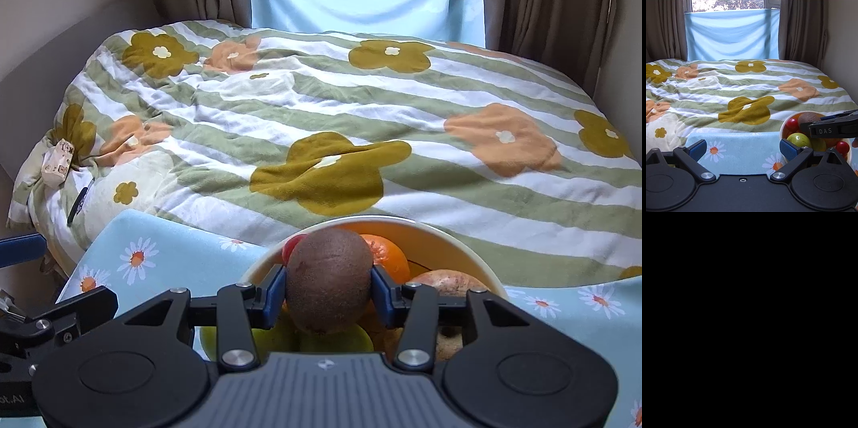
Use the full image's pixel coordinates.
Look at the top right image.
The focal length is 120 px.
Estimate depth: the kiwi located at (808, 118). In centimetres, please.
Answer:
Close to 23.0 cm.
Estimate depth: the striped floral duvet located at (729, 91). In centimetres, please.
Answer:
Close to 76.2 cm.
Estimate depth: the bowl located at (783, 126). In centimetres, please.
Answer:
Close to 26.5 cm.
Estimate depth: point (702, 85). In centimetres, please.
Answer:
Close to 80.3 cm.
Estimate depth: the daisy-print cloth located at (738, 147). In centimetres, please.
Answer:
Close to 26.2 cm.
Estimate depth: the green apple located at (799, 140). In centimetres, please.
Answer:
Close to 19.5 cm.
